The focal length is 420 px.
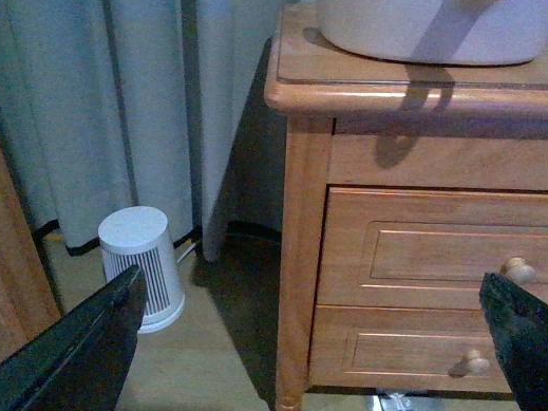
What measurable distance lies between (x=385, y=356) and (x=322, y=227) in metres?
0.20

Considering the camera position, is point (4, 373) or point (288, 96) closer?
point (4, 373)

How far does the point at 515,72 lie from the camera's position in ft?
1.10

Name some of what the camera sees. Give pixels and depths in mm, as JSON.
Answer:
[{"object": "small white fan heater", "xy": [134, 229], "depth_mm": 705}]

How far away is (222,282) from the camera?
847 mm

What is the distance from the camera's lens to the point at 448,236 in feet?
1.25

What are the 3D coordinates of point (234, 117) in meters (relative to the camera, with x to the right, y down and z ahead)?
(-0.068, -0.153, 0.732)

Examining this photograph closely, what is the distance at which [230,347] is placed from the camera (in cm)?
71.7

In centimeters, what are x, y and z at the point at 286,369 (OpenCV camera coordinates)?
(1.5, 19.9, 51.6)

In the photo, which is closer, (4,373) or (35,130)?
(4,373)

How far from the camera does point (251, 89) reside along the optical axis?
2.330 feet

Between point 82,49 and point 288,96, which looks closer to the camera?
point 288,96

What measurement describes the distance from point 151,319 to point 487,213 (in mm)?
586

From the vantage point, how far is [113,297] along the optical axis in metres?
0.09

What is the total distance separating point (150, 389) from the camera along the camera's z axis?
0.65 metres

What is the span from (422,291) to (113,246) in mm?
477

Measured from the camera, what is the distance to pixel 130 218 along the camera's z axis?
0.73 m

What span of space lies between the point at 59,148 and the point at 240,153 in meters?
0.31
